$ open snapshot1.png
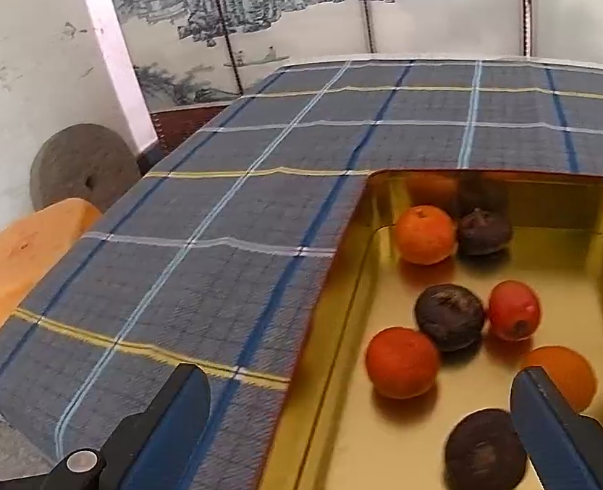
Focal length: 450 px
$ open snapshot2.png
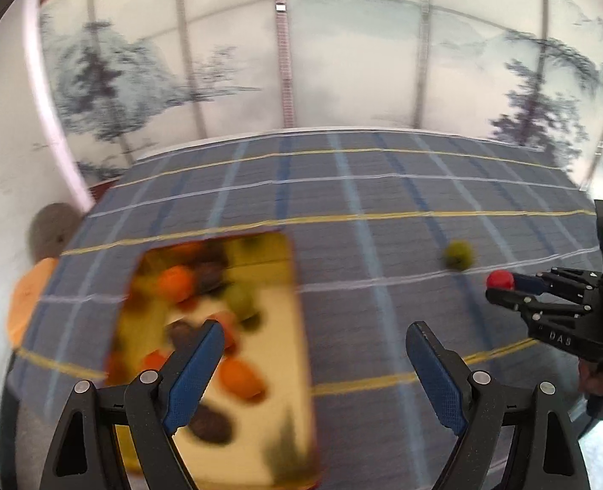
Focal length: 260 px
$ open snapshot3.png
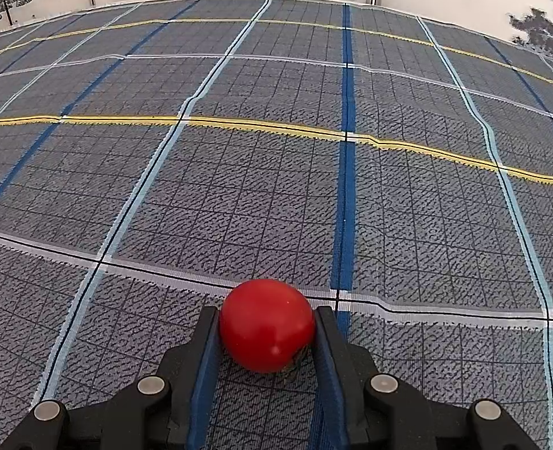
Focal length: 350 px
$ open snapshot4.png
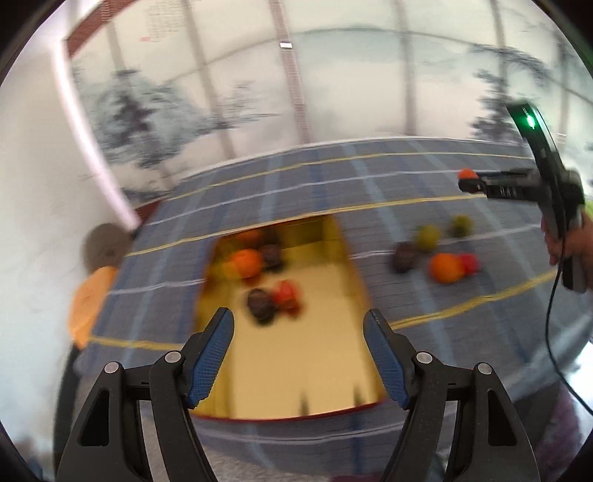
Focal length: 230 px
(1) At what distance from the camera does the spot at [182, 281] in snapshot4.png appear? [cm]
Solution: Approximately 33.4 cm.
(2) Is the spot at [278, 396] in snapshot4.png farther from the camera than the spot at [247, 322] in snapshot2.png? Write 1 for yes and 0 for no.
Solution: 0
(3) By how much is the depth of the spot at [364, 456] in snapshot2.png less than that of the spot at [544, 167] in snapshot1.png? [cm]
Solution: 19.6 cm.
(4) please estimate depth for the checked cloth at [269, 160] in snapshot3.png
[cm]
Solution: Approximately 18.8 cm.
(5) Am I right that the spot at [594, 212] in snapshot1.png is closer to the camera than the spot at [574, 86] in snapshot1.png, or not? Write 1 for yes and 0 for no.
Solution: 1
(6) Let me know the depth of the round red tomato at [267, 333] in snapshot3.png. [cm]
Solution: Approximately 10.2 cm.
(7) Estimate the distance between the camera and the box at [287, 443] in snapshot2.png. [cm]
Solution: Approximately 16.5 cm.
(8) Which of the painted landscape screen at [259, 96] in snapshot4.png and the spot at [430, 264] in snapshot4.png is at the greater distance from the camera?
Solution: The painted landscape screen at [259, 96] in snapshot4.png.
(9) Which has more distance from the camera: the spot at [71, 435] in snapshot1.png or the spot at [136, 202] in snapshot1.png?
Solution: The spot at [136, 202] in snapshot1.png.
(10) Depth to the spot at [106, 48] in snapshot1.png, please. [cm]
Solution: Approximately 157.0 cm.
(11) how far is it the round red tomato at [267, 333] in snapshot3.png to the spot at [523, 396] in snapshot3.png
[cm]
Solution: Approximately 10.8 cm.
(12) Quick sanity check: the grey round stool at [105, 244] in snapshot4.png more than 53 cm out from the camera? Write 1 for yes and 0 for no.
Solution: 1
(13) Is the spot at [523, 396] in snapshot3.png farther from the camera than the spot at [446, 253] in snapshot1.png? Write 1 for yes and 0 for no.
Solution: 0
